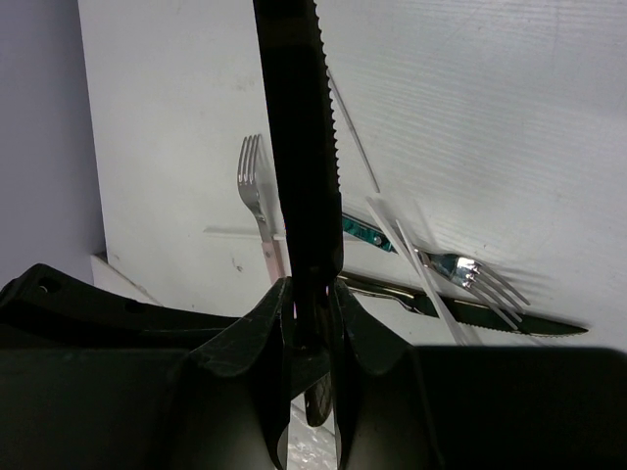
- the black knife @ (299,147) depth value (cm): 12
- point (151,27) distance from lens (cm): 39
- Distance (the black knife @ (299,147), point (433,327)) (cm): 23
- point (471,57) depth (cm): 23
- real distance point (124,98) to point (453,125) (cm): 38
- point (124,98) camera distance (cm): 45
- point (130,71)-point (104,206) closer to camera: point (130,71)
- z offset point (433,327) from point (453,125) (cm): 5
